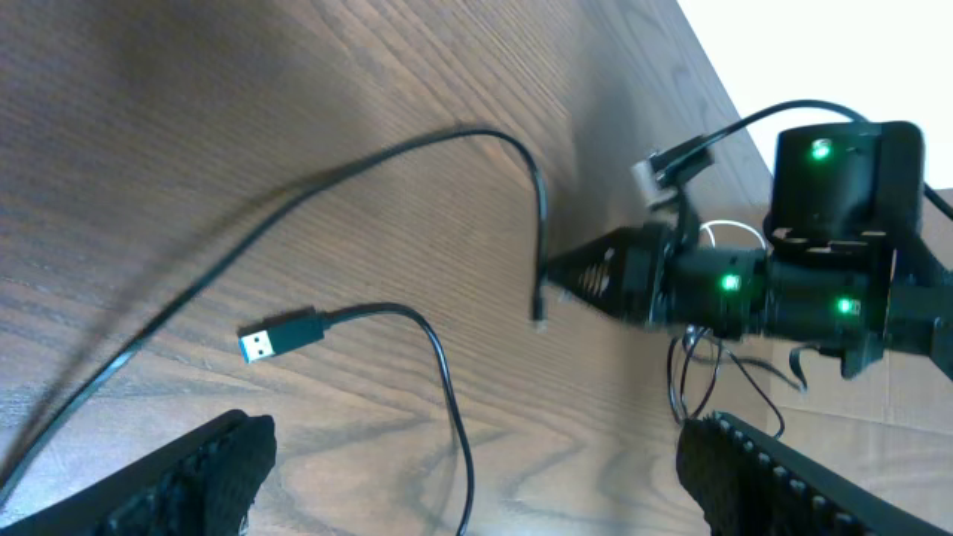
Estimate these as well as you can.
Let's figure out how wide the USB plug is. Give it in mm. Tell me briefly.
The estimated width of the USB plug is 18 mm.

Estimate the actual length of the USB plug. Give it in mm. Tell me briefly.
The span of the USB plug along its longest direction is 42 mm.

